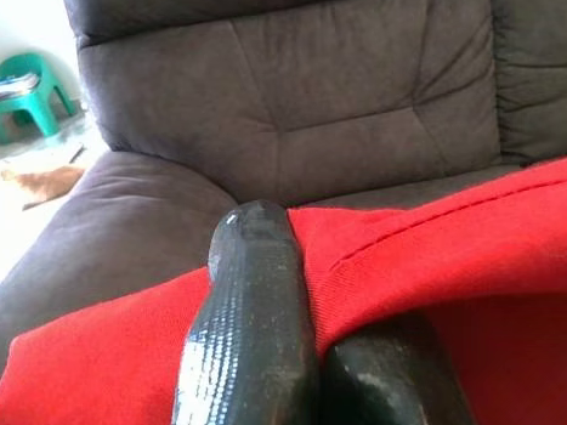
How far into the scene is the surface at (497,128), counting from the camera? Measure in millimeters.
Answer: roughly 845mm
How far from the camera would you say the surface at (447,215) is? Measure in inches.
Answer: roughly 2.5in
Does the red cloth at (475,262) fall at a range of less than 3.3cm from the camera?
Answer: no
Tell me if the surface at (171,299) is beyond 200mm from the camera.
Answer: no
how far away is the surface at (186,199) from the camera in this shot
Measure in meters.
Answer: roughly 0.735m
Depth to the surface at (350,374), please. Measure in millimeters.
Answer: roughly 55mm
